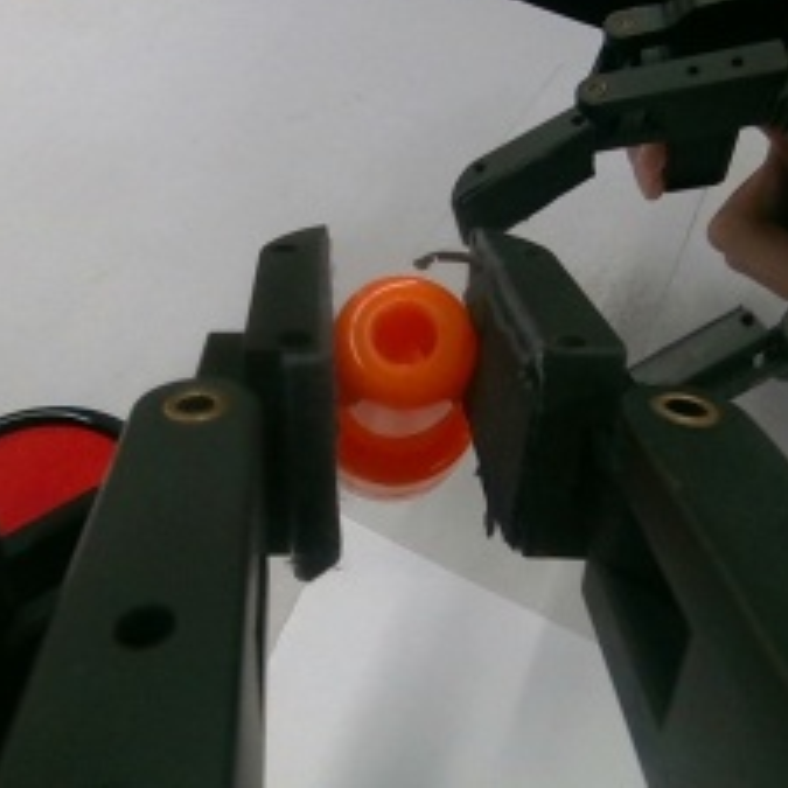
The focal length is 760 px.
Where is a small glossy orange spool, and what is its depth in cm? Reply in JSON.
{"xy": [404, 334], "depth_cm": 11.0}
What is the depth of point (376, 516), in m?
0.221
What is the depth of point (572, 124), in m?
0.192
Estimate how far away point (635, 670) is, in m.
0.075
